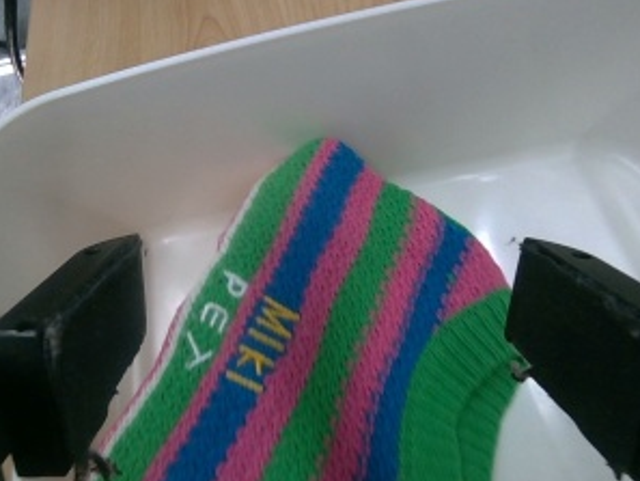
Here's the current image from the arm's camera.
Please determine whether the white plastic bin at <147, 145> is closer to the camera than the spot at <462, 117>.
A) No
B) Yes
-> B
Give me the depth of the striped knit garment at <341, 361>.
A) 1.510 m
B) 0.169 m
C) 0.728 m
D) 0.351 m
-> B
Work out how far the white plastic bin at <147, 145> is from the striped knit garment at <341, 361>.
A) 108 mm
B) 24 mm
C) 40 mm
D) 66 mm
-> A
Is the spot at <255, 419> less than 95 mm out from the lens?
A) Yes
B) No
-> B
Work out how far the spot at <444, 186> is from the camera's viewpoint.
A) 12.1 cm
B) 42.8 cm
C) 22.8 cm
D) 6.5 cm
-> C
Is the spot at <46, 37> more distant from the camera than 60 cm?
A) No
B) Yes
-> A
